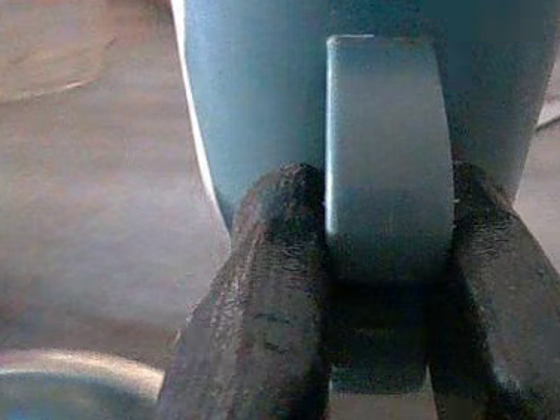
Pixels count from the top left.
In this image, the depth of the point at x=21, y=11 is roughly 26.0cm.
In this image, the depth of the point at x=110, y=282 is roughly 17.5cm.
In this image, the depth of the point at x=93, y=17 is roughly 29.5cm.
